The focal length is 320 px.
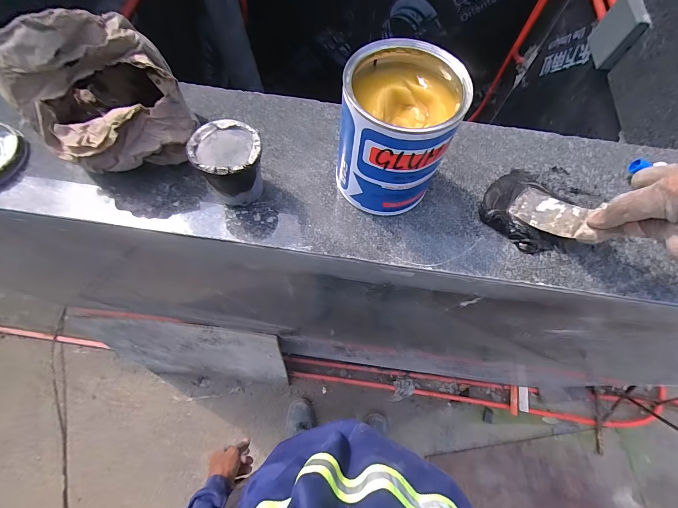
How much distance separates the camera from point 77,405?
128.4 centimetres

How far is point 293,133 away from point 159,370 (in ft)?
4.21

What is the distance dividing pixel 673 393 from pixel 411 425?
1.10m

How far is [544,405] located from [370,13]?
5.980 ft

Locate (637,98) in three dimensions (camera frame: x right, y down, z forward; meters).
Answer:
(0.662, -0.346, 0.716)

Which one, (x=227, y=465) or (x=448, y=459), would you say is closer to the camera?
(x=227, y=465)

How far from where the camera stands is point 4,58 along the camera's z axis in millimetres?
280

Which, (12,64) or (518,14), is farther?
(518,14)

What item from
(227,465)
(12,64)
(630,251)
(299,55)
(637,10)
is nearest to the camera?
(12,64)

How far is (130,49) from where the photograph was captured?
30.8 cm

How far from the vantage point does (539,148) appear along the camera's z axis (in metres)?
0.39

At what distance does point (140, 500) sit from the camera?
123.2 cm

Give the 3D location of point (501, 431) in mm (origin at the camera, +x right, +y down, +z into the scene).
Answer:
(660, 722, 1315)

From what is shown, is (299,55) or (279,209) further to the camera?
(299,55)

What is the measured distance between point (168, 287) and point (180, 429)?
1.900 feet

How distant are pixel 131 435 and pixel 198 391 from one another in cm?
28.1

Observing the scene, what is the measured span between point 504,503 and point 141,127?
162.1 cm

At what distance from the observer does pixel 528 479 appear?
4.131ft

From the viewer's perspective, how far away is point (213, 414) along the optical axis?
4.399 feet

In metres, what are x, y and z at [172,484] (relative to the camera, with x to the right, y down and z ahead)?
(-0.642, 0.889, 1.246)

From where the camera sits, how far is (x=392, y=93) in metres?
0.29

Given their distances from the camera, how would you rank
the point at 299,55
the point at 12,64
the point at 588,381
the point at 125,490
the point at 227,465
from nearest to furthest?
1. the point at 12,64
2. the point at 227,465
3. the point at 125,490
4. the point at 588,381
5. the point at 299,55

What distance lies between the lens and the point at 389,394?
1.36m
